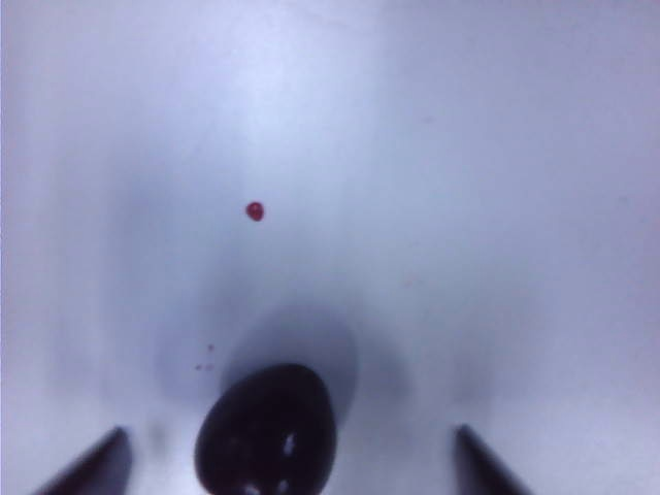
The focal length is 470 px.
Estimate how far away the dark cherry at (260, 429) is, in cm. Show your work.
Physical span ≈ 2.9 cm
Edges: (201, 429), (335, 429)
Span in the image = 335 − 201 = 134 px
Distance from the camera = focal length × physical span / span in the image = 470 × 2.9 / 134 = 10.2 cm
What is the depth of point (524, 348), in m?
0.116
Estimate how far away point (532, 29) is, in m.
0.109
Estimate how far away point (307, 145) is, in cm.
11.1
